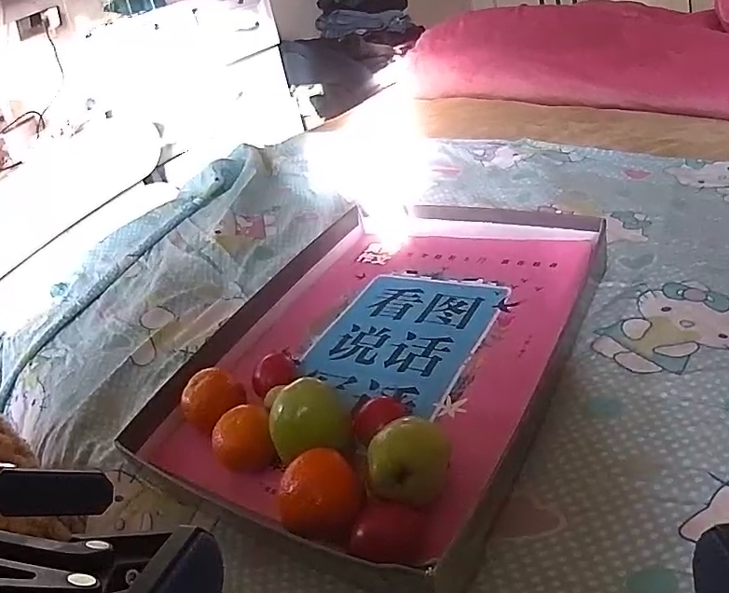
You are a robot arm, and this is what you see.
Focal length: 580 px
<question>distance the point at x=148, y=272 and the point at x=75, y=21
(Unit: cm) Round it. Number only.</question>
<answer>134</answer>
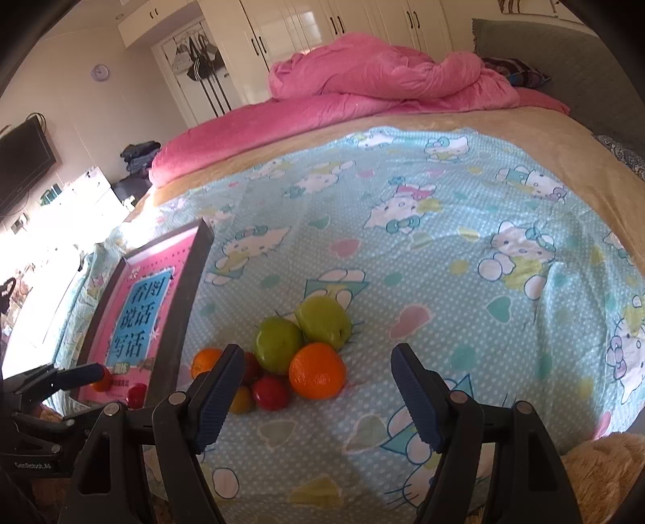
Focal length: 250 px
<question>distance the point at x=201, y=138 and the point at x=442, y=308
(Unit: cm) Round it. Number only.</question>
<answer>93</answer>
